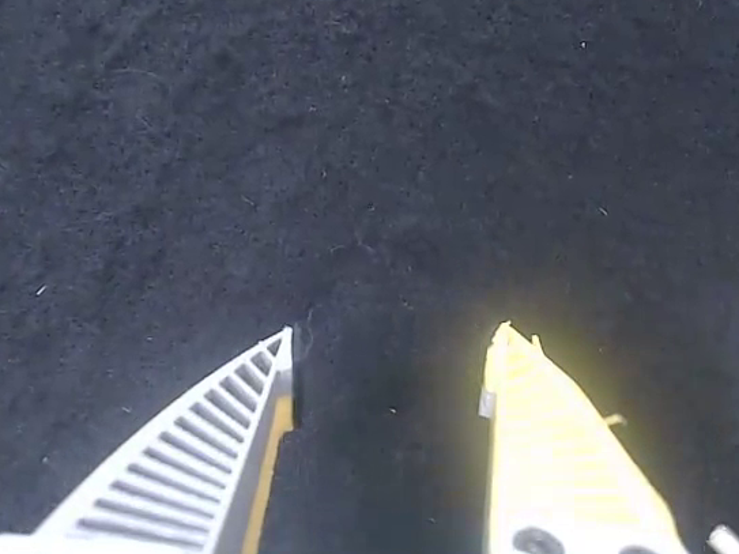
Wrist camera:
Which of the two, the spot at [173, 351] or the spot at [634, 64], is further from the camera?
Answer:
the spot at [634, 64]
I'm trying to tell which is farther from the camera, the spot at [362, 500] or the spot at [478, 56].
Answer:
the spot at [478, 56]
The spot at [500, 139] — depth?
Answer:
200mm
